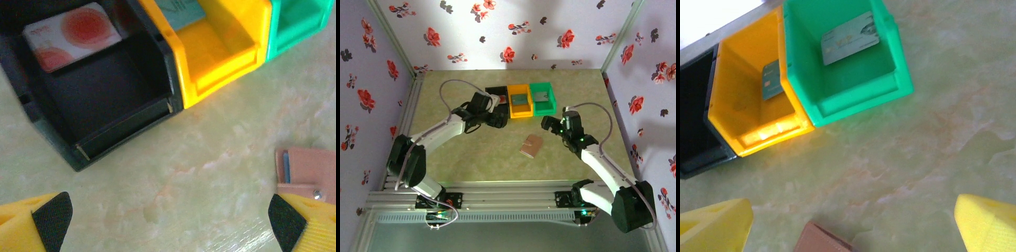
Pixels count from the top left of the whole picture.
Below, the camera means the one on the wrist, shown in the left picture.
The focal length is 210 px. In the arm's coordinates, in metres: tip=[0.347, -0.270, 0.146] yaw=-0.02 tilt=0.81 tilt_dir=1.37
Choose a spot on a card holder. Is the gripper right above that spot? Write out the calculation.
Card holder: at (310, 170)
Where the gripper would land: (147, 186)
Offset right in the picture ≈ 0.188 m
Offset up in the picture ≈ 0.021 m
Picture right, in the arm's axes = (cos(yaw), sin(yaw)) = (cos(-0.02), sin(-0.02)) = (1.000, -0.020)
Picture up, in the arm's axes = (-sin(yaw), cos(yaw)) = (0.020, 1.000)
Move = offset right × picture right + offset up × picture up = 0.188 × (1.000, -0.020) + 0.021 × (0.020, 1.000) = (0.188, 0.017) m
Goal = tip + move = (0.347, -0.270) + (0.188, 0.017) = (0.535, -0.253) m
Length of the move = √(0.188² + 0.017²) = 0.189 m
Lined up (within 0.02 m)? 0.189 ≥ 0.02, so no
